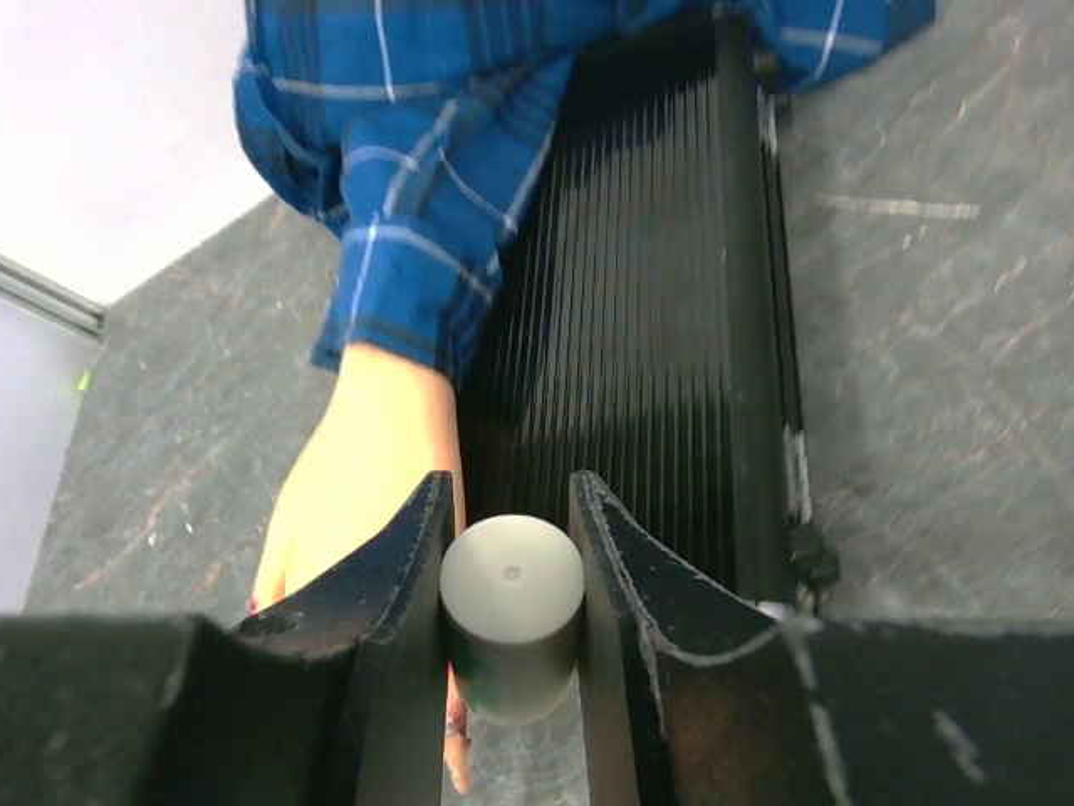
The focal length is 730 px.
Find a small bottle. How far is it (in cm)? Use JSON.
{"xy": [509, 578], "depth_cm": 11.4}
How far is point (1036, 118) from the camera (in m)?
0.299
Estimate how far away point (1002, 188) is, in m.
0.295
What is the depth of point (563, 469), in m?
0.277
